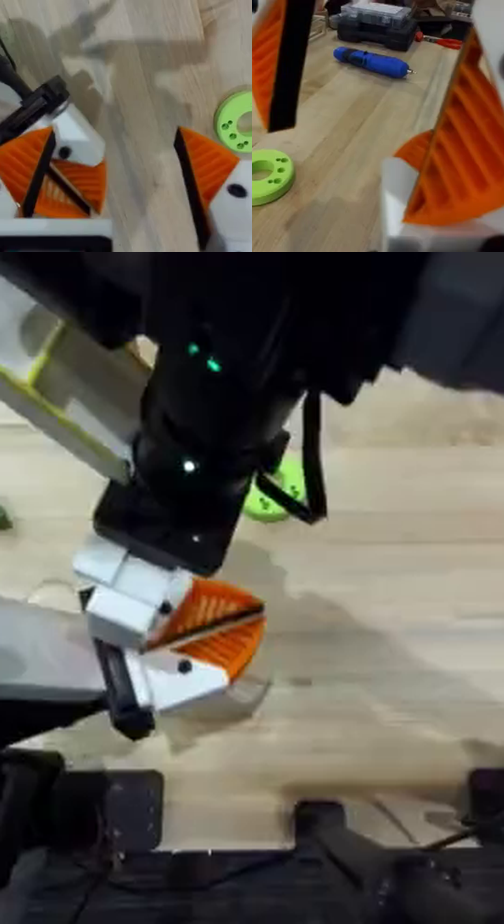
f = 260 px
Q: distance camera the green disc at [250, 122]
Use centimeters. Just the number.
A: 38.8
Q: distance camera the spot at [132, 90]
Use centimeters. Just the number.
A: 37.7
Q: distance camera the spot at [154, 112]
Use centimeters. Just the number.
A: 38.7
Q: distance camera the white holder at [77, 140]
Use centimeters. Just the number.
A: 20.8
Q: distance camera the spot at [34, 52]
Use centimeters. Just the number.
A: 36.1
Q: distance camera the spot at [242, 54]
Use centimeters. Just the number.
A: 36.7
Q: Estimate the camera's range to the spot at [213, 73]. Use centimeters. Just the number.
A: 37.3
